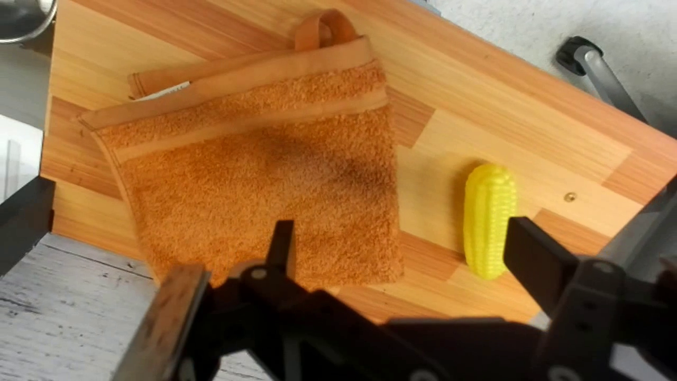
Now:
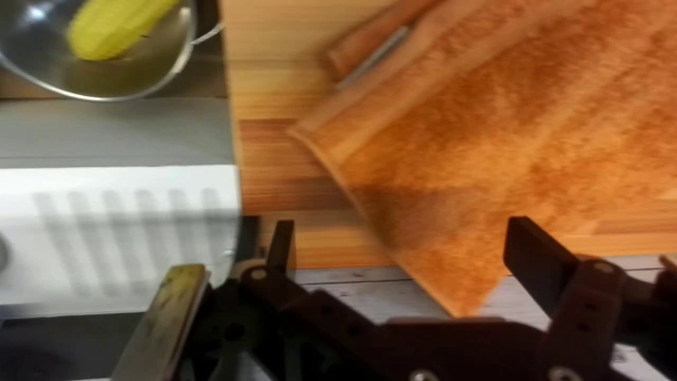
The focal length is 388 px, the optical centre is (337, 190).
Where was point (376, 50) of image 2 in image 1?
[169, 89]
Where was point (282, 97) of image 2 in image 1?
[93, 93]
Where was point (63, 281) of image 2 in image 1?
out of view
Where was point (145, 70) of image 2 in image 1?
[13, 26]
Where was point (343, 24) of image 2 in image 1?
[152, 60]
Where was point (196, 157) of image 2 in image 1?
[9, 110]
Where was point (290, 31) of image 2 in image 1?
[109, 48]
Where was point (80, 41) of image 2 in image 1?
out of view
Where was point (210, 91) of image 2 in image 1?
hidden
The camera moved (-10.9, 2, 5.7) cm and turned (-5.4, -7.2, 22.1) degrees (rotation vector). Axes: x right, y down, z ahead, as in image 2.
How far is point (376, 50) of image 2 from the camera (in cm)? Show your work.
Same point in image 1: (169, 89)
Lens distortion: small
With the camera's turn undone = (169, 89) rotated by (5.4, 7.2, -22.1) degrees = (189, 116)
Disparity in x = 189 - 376 = -187 px
Pixels from centre = 189 - 337 = -148 px
Depth = (focal length * move right - pixels from centre * move ahead) / disparity = (388 * (-10.9) - (-148) * 5.7) / (-187) = (-4229.2 - (-843.6)) / (-187) = -3385.6 / (-187) = 18.1 cm
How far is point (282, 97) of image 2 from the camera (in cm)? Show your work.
Same point in image 1: (93, 93)
Lens distortion: small
With the camera's turn undone = (93, 93) rotated by (5.4, 7.2, -22.1) degrees = (129, 148)
Disparity in x = 129 - 282 = -153 px
Pixels from centre = 129 - 337 = -208 px
Depth = (focal length * move right - pixels from centre * move ahead) / disparity = (388 * (-10.9) - (-208) * 5.7) / (-153) = (-4229.2 - (-1185.6)) / (-153) = -3043.6 / (-153) = 19.9 cm
